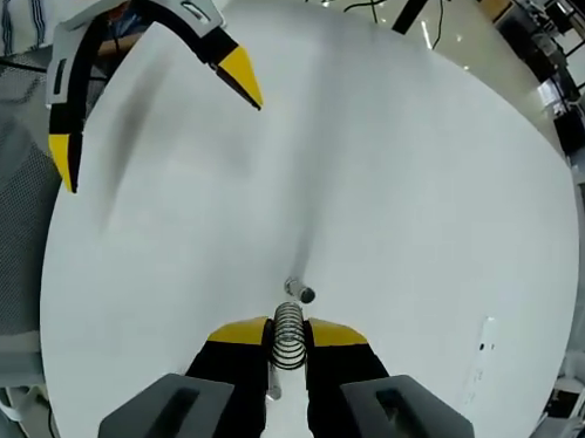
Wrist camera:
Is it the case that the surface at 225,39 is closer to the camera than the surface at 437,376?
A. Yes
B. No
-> A. Yes
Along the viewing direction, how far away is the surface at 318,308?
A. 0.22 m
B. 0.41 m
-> A. 0.22 m
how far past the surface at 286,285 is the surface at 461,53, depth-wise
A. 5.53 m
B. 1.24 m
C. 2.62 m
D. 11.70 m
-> B. 1.24 m
